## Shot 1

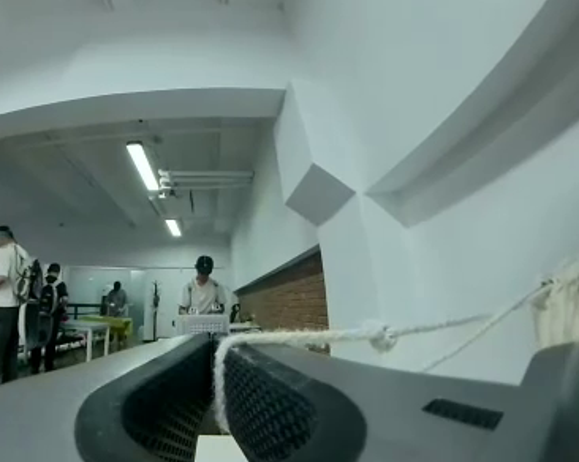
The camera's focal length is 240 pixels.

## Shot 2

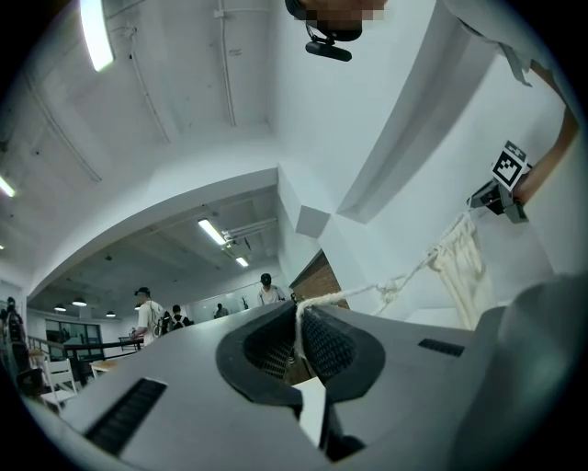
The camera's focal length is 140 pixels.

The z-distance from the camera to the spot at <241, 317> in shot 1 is 15.6 ft.
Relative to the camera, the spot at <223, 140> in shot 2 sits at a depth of 4.4 ft.
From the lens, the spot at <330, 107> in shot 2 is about 1.9 ft away.
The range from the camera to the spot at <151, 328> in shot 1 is 15.9 ft.
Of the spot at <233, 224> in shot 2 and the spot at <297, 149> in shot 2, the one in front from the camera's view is the spot at <297, 149> in shot 2.
